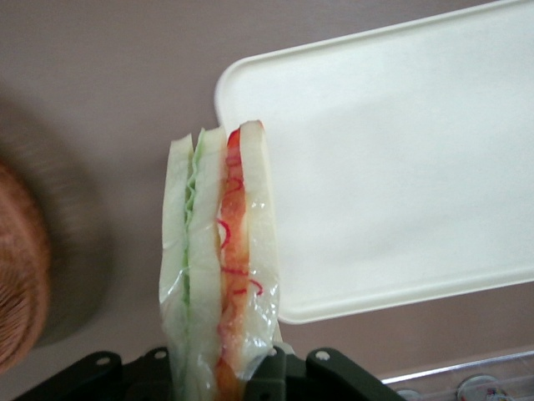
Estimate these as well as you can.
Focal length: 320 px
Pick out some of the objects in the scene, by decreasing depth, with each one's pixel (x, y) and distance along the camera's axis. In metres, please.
white tray: [402, 155]; 0.301 m
brown wicker basket: [25, 253]; 0.268 m

